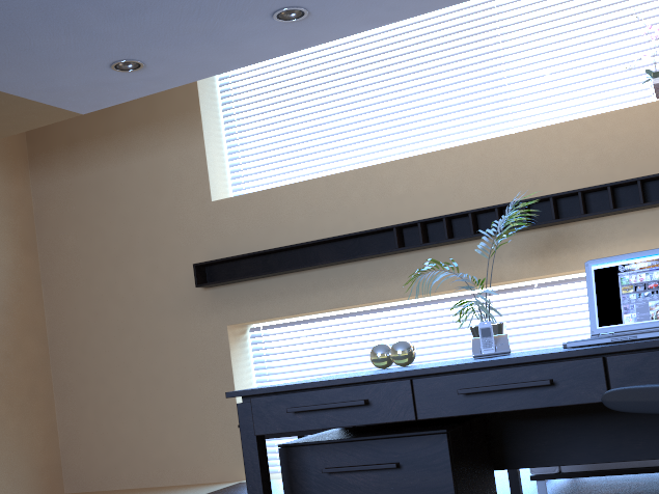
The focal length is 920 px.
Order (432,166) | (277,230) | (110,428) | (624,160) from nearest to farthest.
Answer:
(624,160) < (432,166) < (277,230) < (110,428)

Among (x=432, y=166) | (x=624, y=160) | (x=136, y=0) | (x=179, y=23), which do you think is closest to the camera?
(x=136, y=0)

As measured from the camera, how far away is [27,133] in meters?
9.41

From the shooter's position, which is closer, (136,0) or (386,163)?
(136,0)

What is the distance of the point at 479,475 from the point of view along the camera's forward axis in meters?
3.19

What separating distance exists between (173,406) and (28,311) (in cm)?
180

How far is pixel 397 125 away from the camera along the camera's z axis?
8.06 m

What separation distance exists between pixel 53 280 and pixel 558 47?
526 cm

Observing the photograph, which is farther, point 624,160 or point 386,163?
point 386,163

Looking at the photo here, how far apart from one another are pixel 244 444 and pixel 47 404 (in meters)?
6.51

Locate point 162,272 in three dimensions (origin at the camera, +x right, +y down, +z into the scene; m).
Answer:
(-1.56, 0.24, 8.61)

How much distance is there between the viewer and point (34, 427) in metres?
8.77

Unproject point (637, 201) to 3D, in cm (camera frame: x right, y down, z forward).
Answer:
(227, -33, 680)

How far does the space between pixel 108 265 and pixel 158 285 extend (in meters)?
0.62

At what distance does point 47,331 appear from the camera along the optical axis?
9170 mm

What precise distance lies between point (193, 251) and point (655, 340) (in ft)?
20.9

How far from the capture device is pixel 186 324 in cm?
847

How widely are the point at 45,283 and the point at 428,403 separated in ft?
23.6

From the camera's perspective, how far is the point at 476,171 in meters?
7.37

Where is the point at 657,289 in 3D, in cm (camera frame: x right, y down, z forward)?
(106, 14, 297)

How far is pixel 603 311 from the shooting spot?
3.06m

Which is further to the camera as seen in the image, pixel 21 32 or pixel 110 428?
pixel 110 428

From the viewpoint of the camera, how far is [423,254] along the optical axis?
24.7 ft
